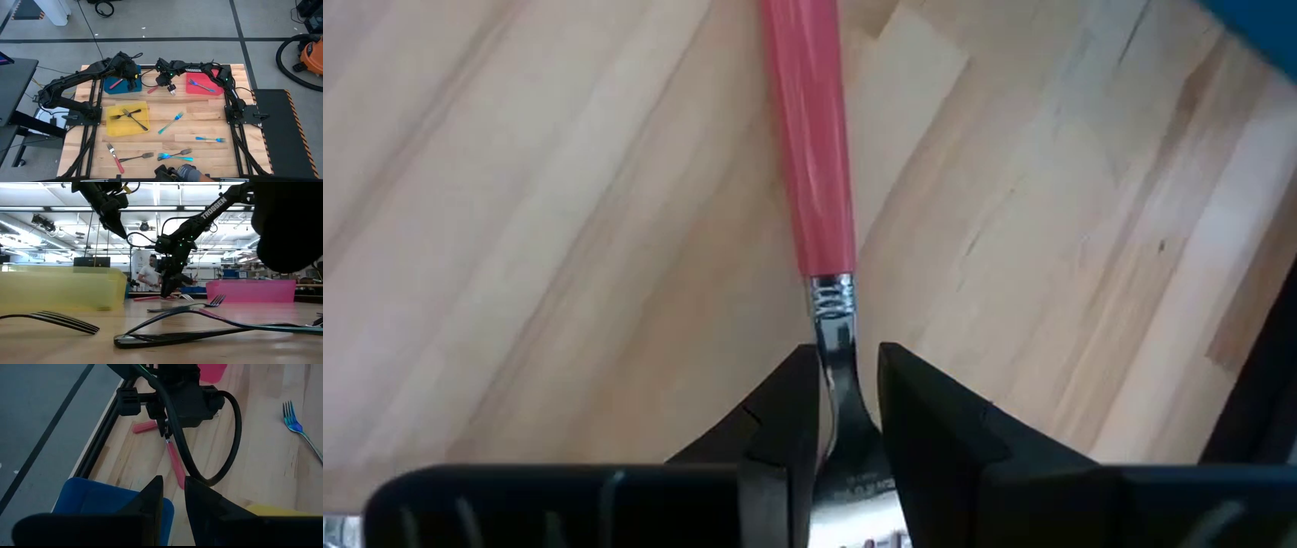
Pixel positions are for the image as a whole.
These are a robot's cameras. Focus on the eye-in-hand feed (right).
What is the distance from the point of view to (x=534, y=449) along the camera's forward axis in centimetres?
10.3

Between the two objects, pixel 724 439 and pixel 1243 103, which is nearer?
pixel 724 439

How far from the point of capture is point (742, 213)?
0.11 meters

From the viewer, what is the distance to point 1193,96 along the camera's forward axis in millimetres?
148

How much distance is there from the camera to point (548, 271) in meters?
0.10

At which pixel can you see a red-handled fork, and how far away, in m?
(813, 153), 0.106 m

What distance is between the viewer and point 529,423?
0.10 meters

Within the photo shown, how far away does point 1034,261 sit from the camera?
13.5 centimetres

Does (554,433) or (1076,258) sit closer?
(554,433)

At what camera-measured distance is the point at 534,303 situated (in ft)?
0.34

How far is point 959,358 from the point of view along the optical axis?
13.0 cm

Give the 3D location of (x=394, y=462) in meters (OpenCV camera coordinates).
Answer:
(-0.081, 0.036, 0.096)

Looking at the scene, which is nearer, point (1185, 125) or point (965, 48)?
point (965, 48)

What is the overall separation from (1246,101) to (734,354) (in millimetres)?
175

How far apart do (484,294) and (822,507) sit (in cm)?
8.3

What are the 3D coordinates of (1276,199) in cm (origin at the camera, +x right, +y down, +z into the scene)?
(15.2, -2.5, 15.8)

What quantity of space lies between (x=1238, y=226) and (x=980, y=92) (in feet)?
0.33
